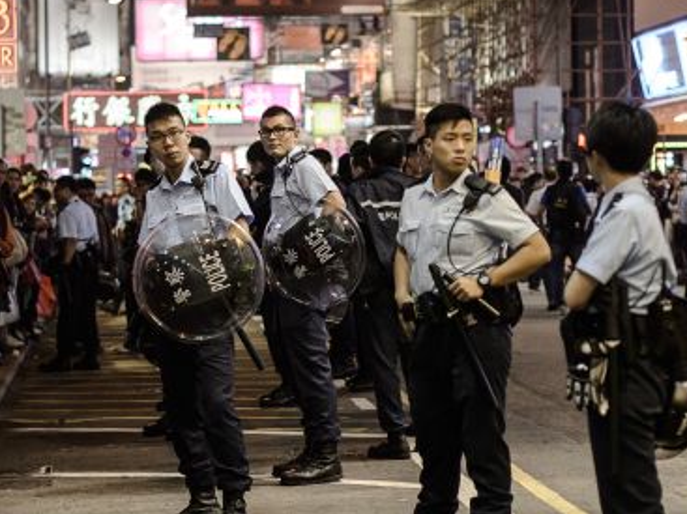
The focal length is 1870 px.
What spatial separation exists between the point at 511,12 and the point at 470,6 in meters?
6.73

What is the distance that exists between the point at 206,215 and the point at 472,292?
232 cm

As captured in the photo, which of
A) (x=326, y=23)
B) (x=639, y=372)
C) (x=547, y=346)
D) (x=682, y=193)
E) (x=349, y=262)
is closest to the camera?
(x=639, y=372)

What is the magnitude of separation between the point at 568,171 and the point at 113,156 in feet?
125

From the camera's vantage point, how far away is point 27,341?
894 inches

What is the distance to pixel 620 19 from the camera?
4853cm

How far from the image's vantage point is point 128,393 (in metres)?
17.3

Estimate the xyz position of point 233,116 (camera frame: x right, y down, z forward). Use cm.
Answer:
(-462, -586, 7826)

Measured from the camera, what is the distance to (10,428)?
14.7 m

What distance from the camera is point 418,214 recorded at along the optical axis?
8.63 metres

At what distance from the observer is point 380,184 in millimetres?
13479

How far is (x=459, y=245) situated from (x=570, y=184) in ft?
57.5

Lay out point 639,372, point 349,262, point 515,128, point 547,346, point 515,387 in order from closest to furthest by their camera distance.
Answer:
point 639,372 < point 349,262 < point 515,387 < point 547,346 < point 515,128

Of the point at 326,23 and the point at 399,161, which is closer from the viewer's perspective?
the point at 399,161

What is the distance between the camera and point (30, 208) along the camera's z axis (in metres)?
24.6

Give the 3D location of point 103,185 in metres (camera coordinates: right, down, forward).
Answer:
(-9.46, -2.81, 73.79)

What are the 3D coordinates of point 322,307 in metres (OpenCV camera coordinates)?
(-0.13, 0.31, 11.34)

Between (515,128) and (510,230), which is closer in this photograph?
(510,230)

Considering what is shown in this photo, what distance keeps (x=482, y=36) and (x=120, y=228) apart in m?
33.4

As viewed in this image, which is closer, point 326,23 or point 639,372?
point 639,372

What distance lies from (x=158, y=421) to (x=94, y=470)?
7.11 feet

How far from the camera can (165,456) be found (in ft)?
42.3

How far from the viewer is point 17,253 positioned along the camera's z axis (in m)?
17.0
